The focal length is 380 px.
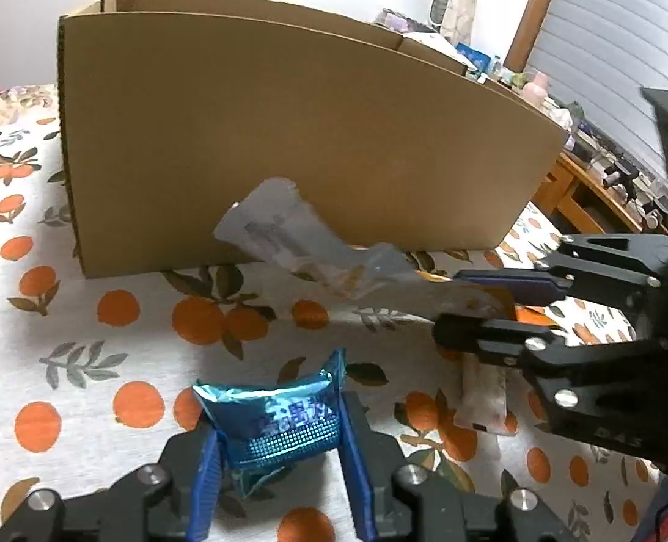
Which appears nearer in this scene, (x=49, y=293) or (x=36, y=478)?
(x=36, y=478)

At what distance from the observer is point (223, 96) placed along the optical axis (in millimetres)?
122

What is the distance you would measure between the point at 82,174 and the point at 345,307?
142 millimetres

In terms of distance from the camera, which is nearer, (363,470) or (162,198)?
(363,470)

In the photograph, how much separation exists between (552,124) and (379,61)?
0.15m

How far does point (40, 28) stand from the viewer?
1.11 metres

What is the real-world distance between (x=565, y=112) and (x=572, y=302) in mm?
1397

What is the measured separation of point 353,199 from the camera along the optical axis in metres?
0.19

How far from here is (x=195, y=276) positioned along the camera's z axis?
17.9 cm

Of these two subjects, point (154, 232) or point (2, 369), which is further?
point (154, 232)

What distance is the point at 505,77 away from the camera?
162.8cm

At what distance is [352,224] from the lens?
0.21m

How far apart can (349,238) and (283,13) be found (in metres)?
0.25

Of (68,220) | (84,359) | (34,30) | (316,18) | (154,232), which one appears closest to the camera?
(84,359)

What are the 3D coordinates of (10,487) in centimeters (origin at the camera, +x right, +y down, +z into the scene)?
(-11.0, 7.4, 7.6)

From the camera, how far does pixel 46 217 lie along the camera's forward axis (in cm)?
17.2

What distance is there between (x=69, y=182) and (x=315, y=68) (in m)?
0.10

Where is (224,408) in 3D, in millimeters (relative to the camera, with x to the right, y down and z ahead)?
(-30, 38, 96)

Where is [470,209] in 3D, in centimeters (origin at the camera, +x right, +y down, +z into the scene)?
(9.3, -4.3, 24.3)

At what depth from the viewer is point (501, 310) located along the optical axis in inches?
6.14

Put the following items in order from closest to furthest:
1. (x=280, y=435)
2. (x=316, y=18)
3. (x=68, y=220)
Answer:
(x=280, y=435), (x=68, y=220), (x=316, y=18)

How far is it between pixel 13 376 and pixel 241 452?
0.340 feet

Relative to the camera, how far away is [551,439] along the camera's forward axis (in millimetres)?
177
